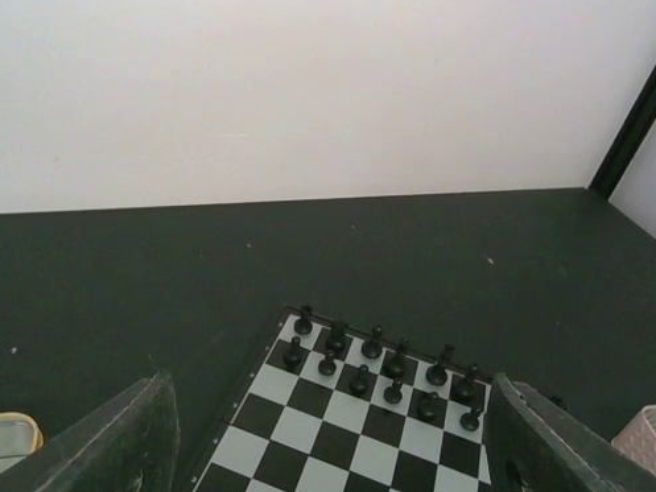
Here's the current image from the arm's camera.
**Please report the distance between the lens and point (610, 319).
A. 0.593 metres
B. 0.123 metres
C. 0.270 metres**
A

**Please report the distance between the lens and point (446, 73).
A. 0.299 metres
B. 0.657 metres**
B

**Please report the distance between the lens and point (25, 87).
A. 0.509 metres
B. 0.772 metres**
A

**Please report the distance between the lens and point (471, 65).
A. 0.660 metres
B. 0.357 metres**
A

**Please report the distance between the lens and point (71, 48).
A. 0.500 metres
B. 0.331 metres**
A

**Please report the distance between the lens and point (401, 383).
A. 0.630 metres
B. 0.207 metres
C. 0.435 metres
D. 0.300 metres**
C

